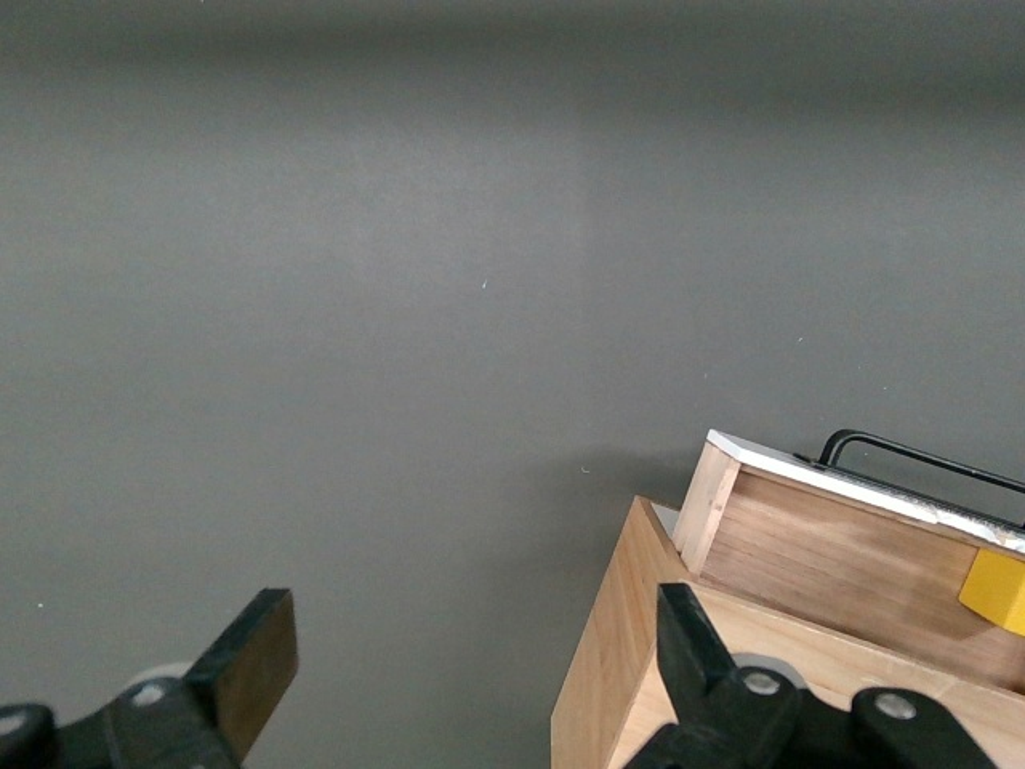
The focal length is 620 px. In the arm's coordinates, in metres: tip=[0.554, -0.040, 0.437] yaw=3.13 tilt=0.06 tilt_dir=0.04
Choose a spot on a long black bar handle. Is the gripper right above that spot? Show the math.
Long black bar handle: at (844, 436)
Going straight down, the gripper lands at: (532, 413)
Gap right in the image ~ 0.238 m
Gap up in the image ~ -0.003 m
Image right, in the arm's axes = (cos(yaw), sin(yaw)) = (cos(3.13), sin(3.13)) = (-1.000, 0.012)
Image up, in the arm's axes = (-sin(yaw), cos(yaw)) = (-0.012, -1.000)
Move = gap right * image right + gap up * image up = 0.238 * (-1.000, 0.012) + (-0.003) * (-0.012, -1.000) = (-0.238, 0.006) m
New position = tip + move = (0.554, -0.040) + (-0.238, 0.006) = (0.316, -0.034) m
Distance to move = sqrt((-0.238)**2 + 0.006**2) = 0.238 m
Lined up (within 0.02 m)? 0.238 >= 0.02, so no
